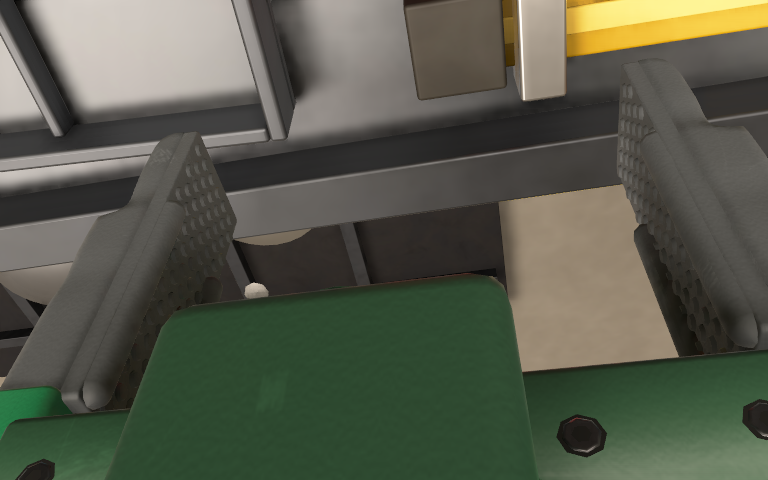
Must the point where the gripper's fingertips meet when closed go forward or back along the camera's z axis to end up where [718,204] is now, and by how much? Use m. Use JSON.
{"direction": "back", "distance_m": 0.054}

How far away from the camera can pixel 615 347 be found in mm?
1711

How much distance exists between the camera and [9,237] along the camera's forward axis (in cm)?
34.1

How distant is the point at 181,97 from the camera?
31.2 centimetres

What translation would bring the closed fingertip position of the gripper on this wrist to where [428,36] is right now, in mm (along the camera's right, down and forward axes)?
(12, -64, 120)

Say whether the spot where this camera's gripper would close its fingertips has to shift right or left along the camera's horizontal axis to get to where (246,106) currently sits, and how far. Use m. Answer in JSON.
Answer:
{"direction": "left", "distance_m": 0.071}

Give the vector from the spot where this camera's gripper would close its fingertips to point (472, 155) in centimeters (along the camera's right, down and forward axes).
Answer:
(3.5, -1.7, 14.9)

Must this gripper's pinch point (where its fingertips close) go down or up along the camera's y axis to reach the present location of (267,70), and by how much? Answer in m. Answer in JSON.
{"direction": "up", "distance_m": 0.049}

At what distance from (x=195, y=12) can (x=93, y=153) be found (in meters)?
0.08

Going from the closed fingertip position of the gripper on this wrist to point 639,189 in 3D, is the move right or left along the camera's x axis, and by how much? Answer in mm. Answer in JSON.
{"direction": "right", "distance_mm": 46}

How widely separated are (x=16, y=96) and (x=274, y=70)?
130mm

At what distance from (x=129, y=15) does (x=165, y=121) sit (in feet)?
0.16

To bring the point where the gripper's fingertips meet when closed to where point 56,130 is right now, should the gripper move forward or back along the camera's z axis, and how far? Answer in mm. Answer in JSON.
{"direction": "forward", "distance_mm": 152}

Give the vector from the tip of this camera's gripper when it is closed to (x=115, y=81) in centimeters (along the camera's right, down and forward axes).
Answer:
(-13.1, -5.2, 15.1)

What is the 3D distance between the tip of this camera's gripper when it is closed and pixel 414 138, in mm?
171

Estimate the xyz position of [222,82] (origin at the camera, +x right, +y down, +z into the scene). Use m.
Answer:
(-0.075, -0.073, 0.307)

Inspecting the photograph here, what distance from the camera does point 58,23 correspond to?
0.29 m

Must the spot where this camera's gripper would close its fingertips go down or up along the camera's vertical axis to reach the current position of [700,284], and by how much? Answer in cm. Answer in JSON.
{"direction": "down", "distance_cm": 2.9}

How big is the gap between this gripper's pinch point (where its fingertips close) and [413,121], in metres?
0.17

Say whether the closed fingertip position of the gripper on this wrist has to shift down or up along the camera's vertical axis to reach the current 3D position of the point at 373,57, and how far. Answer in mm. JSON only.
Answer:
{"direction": "up", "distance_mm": 63}
